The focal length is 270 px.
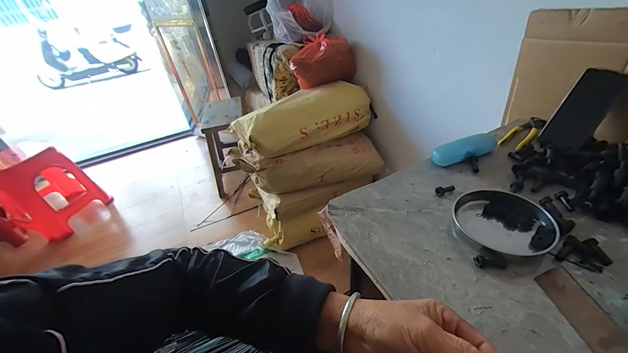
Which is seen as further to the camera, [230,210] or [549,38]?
[230,210]

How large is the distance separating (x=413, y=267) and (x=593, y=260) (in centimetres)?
25.5

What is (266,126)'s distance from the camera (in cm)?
110.4

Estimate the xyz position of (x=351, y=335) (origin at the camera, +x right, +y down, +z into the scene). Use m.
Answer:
(0.033, 0.139, 0.235)

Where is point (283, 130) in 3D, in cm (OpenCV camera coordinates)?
(-12.9, -19.4, 113.4)

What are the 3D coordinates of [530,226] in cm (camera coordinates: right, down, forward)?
(36.0, 8.2, 44.7)

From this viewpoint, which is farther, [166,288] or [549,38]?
[549,38]

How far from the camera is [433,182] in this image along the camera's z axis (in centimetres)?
56.6

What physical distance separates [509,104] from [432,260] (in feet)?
1.961

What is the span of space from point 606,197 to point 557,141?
21.5cm

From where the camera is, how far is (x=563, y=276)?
35.6cm

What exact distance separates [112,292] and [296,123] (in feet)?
3.279

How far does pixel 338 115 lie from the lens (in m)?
1.235

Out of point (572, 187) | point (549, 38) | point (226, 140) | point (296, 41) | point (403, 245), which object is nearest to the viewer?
point (403, 245)

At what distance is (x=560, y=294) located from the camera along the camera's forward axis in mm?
350

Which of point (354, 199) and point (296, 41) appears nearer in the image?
point (354, 199)

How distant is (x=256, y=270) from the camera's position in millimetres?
295

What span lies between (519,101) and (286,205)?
948 mm

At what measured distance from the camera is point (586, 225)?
1.472ft

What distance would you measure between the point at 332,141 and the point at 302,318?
3.593 feet

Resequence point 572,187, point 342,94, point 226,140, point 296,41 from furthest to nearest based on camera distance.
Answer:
point 226,140
point 296,41
point 342,94
point 572,187

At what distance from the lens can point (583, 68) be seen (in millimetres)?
593

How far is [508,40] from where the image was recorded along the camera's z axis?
131.1 cm
